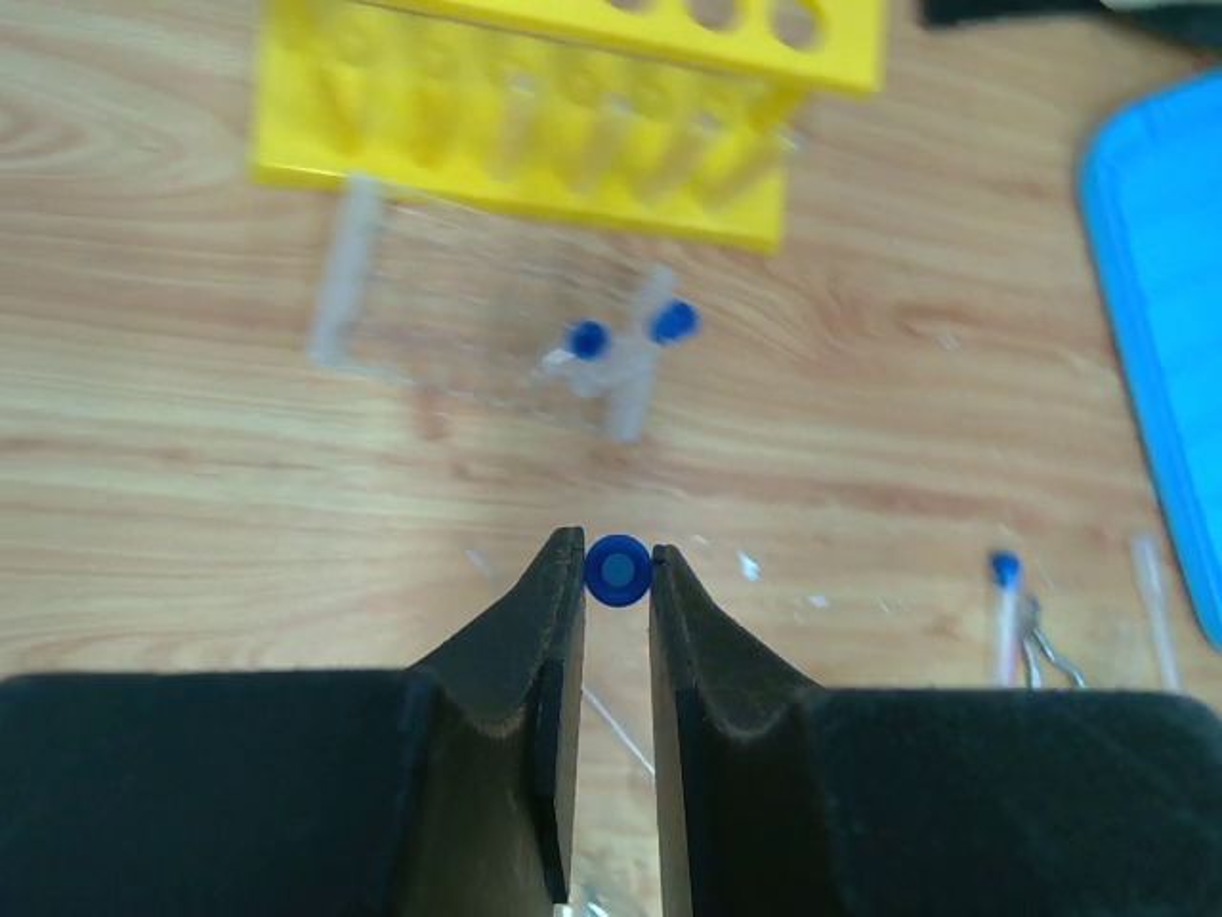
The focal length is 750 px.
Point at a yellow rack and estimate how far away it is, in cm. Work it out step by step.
Location: (291, 119)
Endpoints: (254, 125), (787, 125)
Size in the image = 787 − 254 = 533 px
True size ≈ 22.6 cm
Depth = focal length × true size ÷ size in the image = 750 × 22.6 ÷ 533 = 31.8 cm
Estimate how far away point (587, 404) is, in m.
0.342
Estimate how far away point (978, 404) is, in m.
0.394
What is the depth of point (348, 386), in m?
0.317
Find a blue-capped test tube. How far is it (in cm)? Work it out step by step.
Location: (617, 568)
Endpoints: (618, 535), (618, 606)
Size in the image = 606 − 535 = 71 px
True size ≈ 1.4 cm
Depth = focal length × true size ÷ size in the image = 750 × 1.4 ÷ 71 = 14.8 cm
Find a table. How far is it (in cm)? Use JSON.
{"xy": [172, 476], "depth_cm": 30.1}
